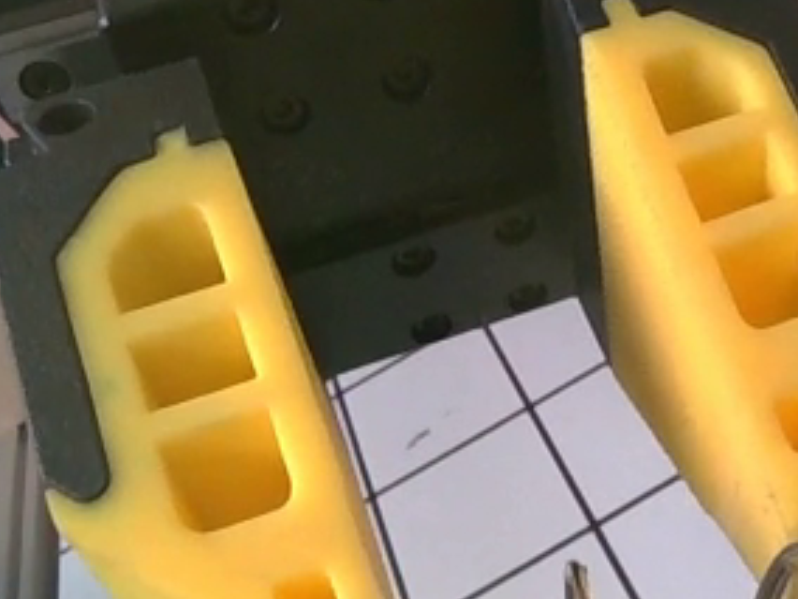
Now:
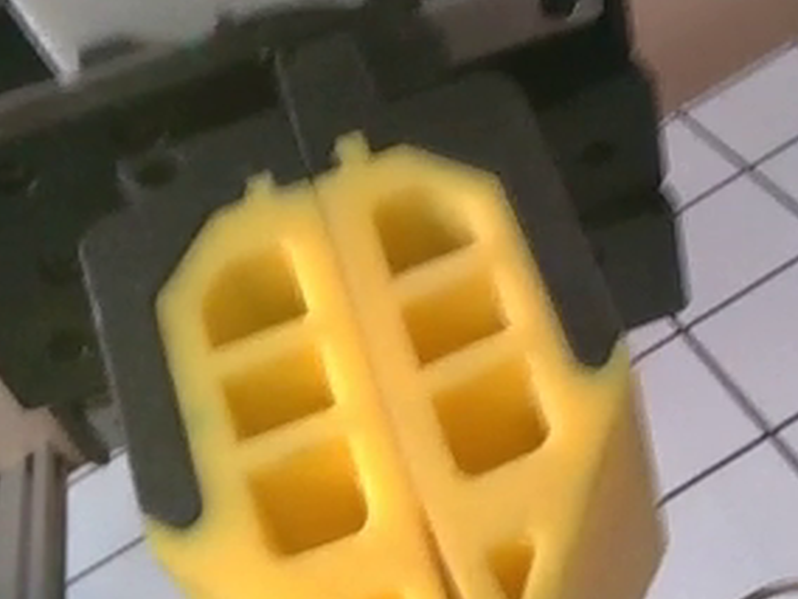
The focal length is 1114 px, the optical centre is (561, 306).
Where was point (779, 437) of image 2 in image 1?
hidden
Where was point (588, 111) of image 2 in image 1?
moved
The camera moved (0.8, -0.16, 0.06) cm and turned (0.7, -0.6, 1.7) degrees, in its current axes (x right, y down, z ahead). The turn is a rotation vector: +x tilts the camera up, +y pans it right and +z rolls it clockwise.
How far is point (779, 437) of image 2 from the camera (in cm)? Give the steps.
In image 1: hidden, so can't triangulate
Depth ≈ 54.0 cm
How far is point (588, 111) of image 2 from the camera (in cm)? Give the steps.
In image 1: it moved, so can't triangulate
Depth ≈ 16.7 cm
